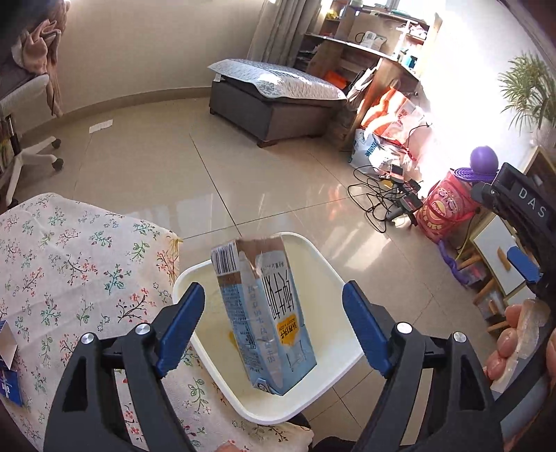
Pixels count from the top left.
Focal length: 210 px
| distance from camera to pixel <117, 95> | 100.5 centimetres. |
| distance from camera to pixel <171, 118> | 106.3 centimetres. |
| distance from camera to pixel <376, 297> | 61.4 centimetres. |
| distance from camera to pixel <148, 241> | 27.6 centimetres. |
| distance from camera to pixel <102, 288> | 19.2 centimetres. |
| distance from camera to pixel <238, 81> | 89.4 centimetres. |
